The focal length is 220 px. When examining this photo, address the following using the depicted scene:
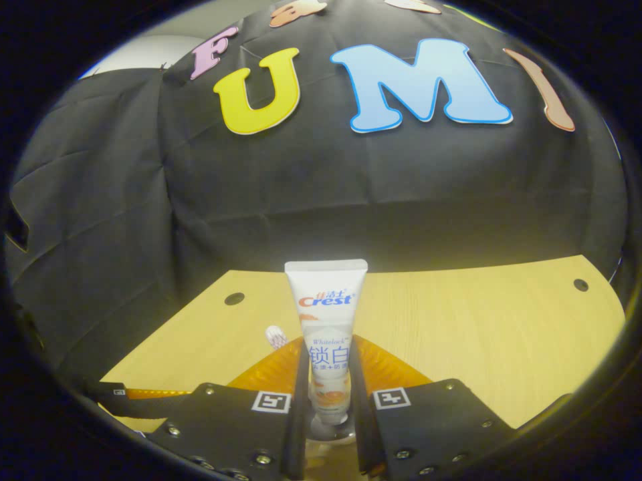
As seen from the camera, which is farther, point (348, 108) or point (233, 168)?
point (233, 168)

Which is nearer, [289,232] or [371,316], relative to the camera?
[371,316]

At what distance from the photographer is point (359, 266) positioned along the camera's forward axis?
99 millimetres

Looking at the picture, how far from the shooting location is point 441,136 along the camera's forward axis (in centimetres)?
34.7

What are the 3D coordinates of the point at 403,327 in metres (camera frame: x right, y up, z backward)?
(0.141, -0.168, -0.320)

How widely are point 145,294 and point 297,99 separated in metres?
0.982

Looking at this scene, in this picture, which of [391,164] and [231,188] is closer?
[391,164]

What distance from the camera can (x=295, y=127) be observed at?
0.483 meters

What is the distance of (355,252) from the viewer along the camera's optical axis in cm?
55.3

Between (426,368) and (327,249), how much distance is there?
0.422 metres

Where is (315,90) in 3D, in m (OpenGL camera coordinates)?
(-0.016, 0.434, -0.420)

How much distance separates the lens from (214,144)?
0.594 metres

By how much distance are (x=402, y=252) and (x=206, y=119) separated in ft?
2.621

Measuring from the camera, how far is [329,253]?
0.588 m

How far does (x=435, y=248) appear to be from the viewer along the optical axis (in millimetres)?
455

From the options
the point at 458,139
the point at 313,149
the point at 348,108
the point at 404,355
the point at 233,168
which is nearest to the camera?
the point at 404,355

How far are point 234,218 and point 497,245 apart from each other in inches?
30.32

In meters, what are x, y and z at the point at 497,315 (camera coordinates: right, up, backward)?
(0.314, -0.150, -0.264)

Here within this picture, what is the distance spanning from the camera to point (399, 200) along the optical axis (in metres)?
0.453

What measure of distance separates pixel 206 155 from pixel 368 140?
546mm

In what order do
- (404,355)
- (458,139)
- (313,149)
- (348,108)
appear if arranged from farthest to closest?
(313,149)
(348,108)
(458,139)
(404,355)

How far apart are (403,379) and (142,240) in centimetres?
98.0

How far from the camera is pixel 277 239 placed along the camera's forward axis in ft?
2.103
